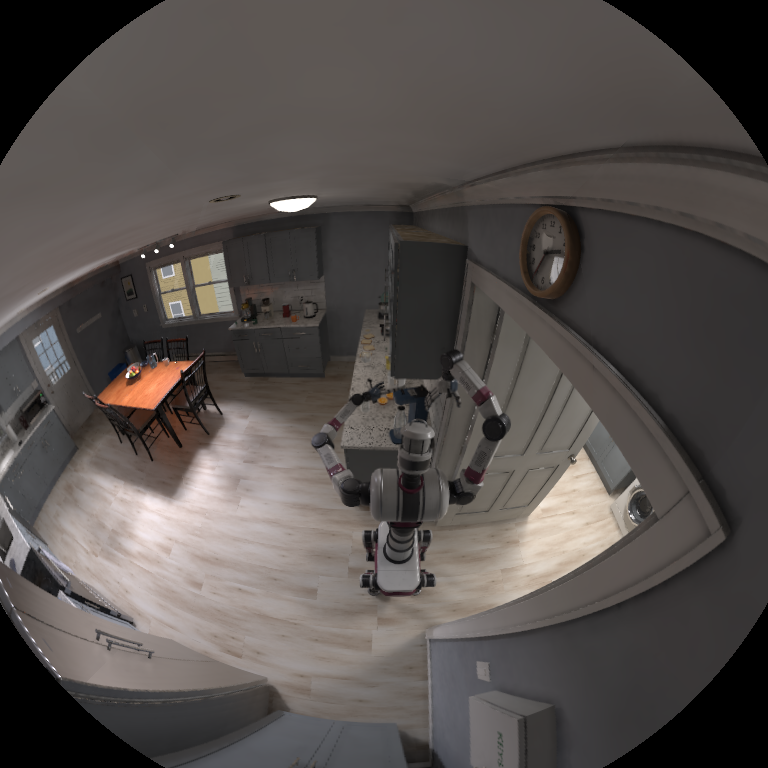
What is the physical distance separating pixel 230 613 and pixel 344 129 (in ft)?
9.028

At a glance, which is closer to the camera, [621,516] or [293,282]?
[621,516]

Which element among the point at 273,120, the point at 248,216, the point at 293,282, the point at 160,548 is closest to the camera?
the point at 273,120

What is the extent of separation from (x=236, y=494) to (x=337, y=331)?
277.6cm

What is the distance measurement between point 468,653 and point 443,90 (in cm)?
153.2

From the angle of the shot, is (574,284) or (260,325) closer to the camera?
(574,284)

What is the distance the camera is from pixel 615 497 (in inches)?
83.04

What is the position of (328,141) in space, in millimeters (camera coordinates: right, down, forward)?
(-110, -479, 364)

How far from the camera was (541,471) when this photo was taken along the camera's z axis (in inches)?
65.83

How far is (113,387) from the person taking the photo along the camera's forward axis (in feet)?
7.950

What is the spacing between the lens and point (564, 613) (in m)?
0.282

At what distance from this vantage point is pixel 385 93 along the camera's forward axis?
179 mm

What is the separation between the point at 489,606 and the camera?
58.14 inches

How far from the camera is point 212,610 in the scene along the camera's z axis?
128.8 centimetres

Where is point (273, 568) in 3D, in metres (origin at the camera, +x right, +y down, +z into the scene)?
(-0.928, 1.549, 1.730)

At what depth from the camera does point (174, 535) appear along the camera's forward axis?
1.759m

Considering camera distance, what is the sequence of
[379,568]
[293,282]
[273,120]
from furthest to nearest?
[293,282]
[379,568]
[273,120]

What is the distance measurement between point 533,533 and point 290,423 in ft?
9.853

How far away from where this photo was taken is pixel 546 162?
0.316 m

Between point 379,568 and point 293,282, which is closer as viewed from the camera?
point 379,568

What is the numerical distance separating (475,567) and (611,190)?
2.451 metres

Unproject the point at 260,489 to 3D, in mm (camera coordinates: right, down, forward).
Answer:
(-1260, 1077, 2374)

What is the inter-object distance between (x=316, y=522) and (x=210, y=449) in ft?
5.538
